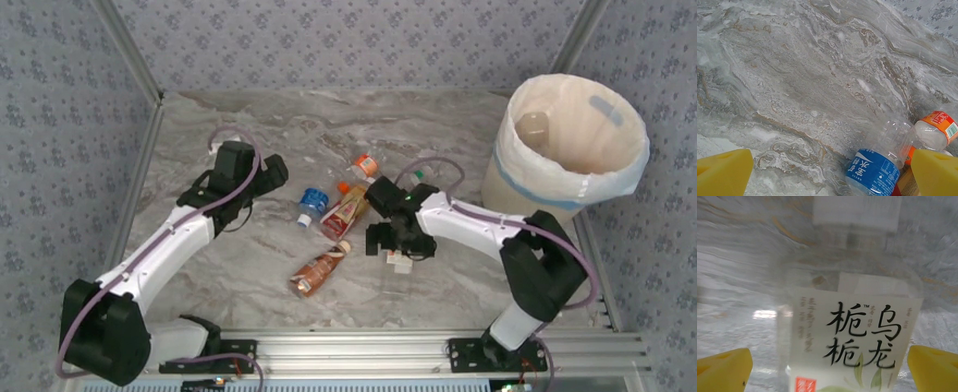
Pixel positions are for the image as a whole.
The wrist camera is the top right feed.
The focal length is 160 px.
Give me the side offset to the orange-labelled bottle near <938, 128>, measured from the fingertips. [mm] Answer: right: 183 millimetres
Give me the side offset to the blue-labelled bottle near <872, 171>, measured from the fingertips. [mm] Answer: right: 52 millimetres
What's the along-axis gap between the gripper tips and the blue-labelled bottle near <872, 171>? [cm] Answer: 7.5 centimetres
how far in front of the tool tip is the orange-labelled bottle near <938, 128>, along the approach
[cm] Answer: 15.6 centimetres
